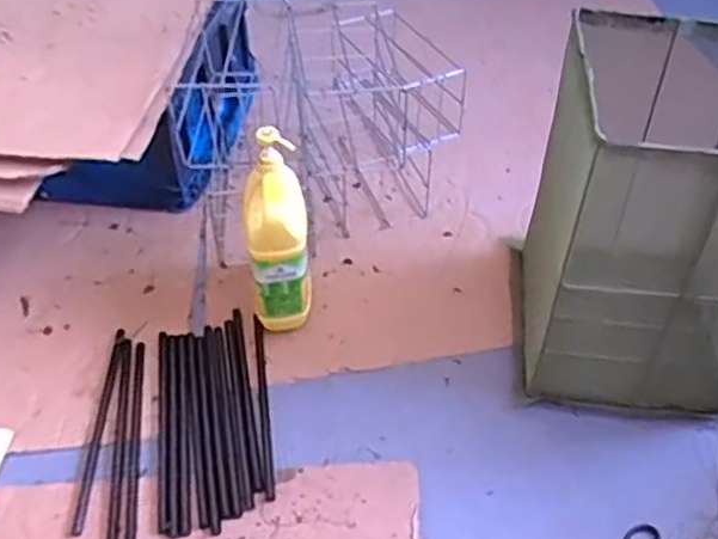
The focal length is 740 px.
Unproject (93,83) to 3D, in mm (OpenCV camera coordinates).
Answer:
(-367, -263, 1063)

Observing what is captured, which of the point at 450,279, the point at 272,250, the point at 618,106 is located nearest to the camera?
the point at 272,250

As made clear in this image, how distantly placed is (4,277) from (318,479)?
545 millimetres

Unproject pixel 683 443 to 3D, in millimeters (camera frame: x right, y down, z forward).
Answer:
(399, 214, 892)

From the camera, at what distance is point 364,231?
115.7 cm

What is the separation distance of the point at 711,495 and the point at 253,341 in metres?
0.597

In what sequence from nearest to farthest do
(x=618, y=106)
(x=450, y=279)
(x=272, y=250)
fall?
(x=272, y=250), (x=618, y=106), (x=450, y=279)

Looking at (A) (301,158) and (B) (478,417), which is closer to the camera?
(B) (478,417)

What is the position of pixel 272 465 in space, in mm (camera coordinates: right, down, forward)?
(-94, 220, 896)

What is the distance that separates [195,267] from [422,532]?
19.91 inches

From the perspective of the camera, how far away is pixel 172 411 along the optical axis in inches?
37.12

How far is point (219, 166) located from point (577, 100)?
0.565m

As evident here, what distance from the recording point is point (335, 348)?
39.13 inches

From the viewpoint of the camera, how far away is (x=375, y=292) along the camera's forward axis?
1079 millimetres

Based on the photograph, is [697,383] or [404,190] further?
[404,190]

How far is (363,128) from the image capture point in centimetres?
124.5

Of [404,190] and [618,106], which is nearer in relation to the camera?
[618,106]

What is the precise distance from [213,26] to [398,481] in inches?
30.43

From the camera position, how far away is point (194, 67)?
1140 millimetres

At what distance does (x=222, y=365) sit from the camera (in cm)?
99.4

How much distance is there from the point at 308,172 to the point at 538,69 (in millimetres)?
584

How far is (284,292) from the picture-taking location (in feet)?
3.135

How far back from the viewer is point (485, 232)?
113.7cm
